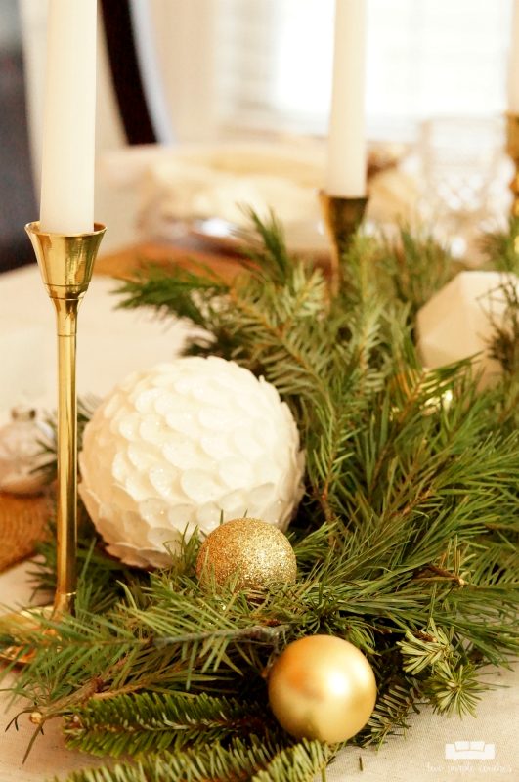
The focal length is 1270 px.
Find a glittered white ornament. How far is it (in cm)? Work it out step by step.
Position in the image: (187, 456)
Opposite edges: (81, 496), (292, 417)
Span in the image = √((292 − 81)² + (496 − 417)²) = 225 px
Actual span ≈ 10.5 cm
Depth = focal length × actual span / span in the image = 1270 × 10.5 / 225 = 59.3 cm
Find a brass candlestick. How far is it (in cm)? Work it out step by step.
Position in the image: (66, 302)
Opposite edges: (64, 235), (66, 610)
Span in the image = √((66 − 64)² + (610 − 235)²) = 375 px
Actual span ≈ 16.1 cm
Depth = focal length × actual span / span in the image = 1270 × 16.1 / 375 = 54.5 cm
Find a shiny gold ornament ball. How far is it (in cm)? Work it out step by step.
Position in the image: (322, 689)
Opposite edges: (280, 656), (366, 722)
Span in the image = √((366 − 280)² + (722 − 656)²) = 108 px
Actual span ≈ 4.2 cm
Depth = focal length × actual span / span in the image = 1270 × 4.2 / 108 = 49.4 cm
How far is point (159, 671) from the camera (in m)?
0.502
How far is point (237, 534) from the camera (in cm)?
53.5
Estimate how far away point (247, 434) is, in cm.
59.3
